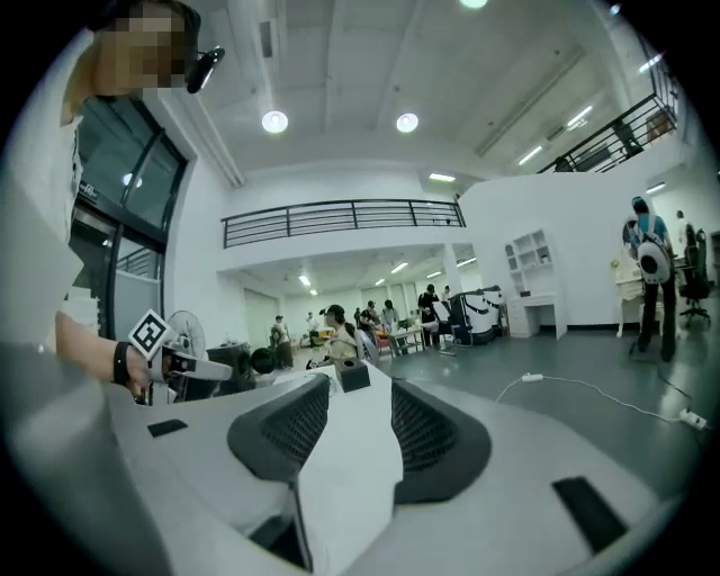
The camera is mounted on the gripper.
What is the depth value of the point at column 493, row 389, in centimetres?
139 centimetres

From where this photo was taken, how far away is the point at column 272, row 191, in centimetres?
349 centimetres

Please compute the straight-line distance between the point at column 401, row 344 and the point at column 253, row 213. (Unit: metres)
4.43 metres

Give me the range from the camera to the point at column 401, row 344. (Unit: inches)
141 inches

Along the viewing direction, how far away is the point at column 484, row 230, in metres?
3.40 metres

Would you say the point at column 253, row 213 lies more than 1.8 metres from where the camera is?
yes

